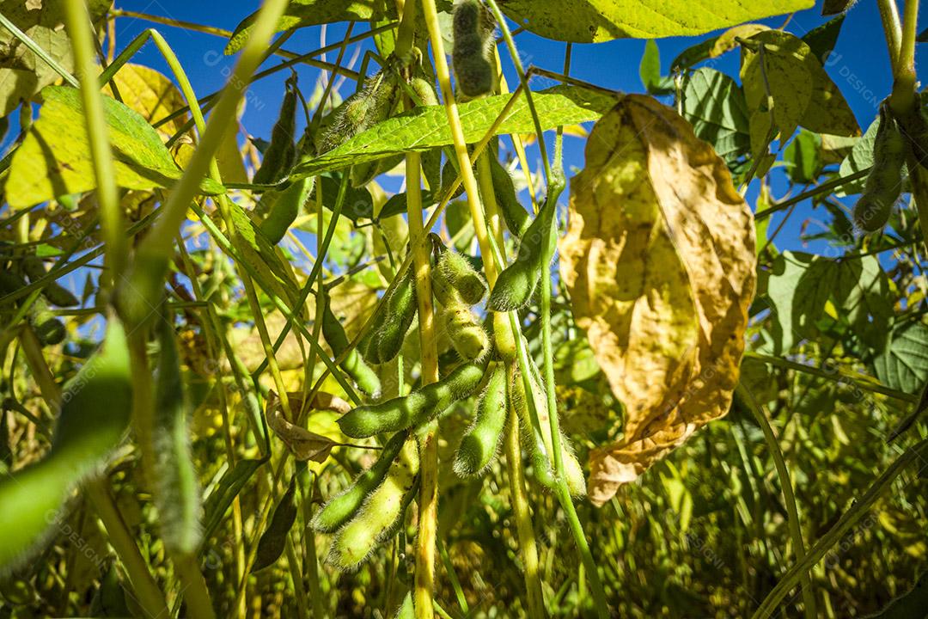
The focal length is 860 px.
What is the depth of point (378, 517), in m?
0.258
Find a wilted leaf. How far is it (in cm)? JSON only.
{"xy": [658, 279], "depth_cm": 24.1}
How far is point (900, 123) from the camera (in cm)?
29.0
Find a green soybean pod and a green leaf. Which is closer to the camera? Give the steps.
Green soybean pod: at (174, 453), depth ~ 16.1 cm
Green leaf: at (472, 119), depth ~ 28.1 cm
Compare the depths: 16.1 < 28.1
Closer to the camera: green soybean pod
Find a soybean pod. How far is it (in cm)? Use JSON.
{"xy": [414, 404], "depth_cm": 25.7}
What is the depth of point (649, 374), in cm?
23.5
